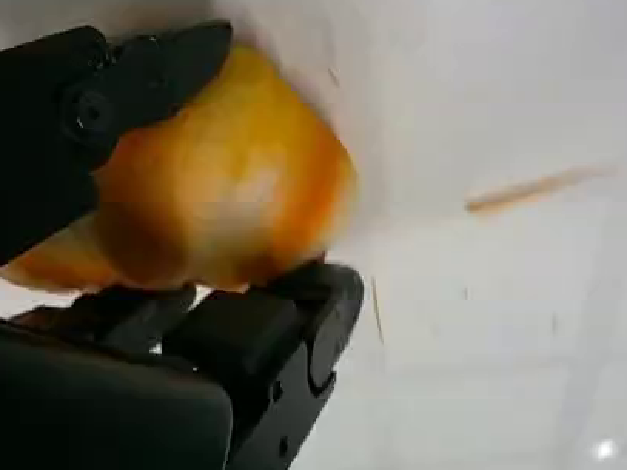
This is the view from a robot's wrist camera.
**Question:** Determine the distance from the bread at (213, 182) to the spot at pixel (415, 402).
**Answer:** The direct distance between the bread at (213, 182) and the spot at pixel (415, 402) works out to 7.4 in.

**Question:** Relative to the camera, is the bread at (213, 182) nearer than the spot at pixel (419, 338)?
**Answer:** yes

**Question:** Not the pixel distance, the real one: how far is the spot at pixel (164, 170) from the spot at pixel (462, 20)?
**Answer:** The real-world distance between the spot at pixel (164, 170) and the spot at pixel (462, 20) is approximately 3.4 in.

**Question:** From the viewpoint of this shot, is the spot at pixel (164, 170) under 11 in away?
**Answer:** yes

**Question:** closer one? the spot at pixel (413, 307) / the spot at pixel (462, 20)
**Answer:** Comparing how far the spot at pixel (413, 307) and the spot at pixel (462, 20) are from the camera, the nearer is the spot at pixel (462, 20).

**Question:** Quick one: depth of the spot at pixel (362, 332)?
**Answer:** The distance between the lens and the spot at pixel (362, 332) is 9.3 in.

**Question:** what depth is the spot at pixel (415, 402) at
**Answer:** Relative to the camera, the spot at pixel (415, 402) sits at a depth of 10.7 in.

